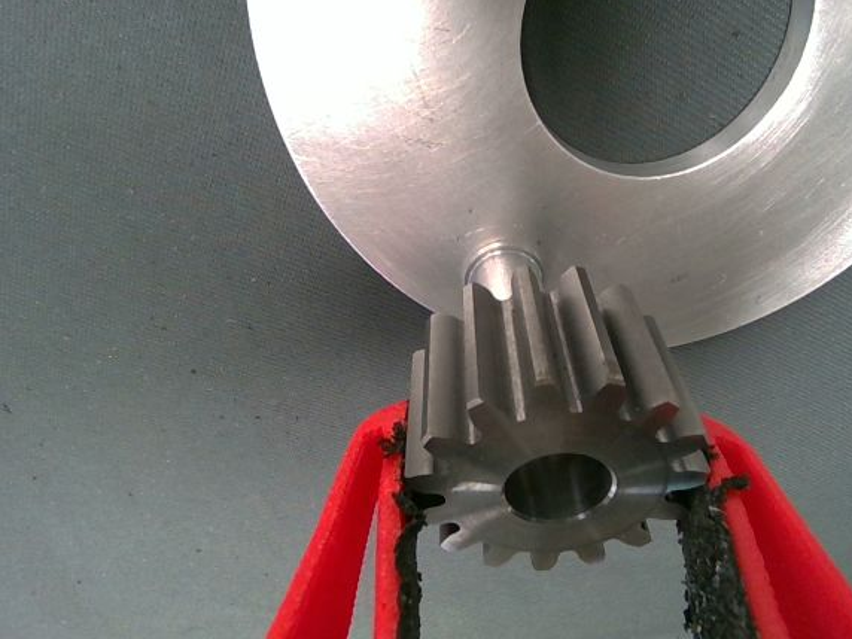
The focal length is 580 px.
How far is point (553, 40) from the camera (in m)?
0.102
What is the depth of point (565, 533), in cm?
8.5
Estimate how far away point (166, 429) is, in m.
0.143
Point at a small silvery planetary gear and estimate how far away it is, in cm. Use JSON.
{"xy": [554, 423], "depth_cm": 7.2}
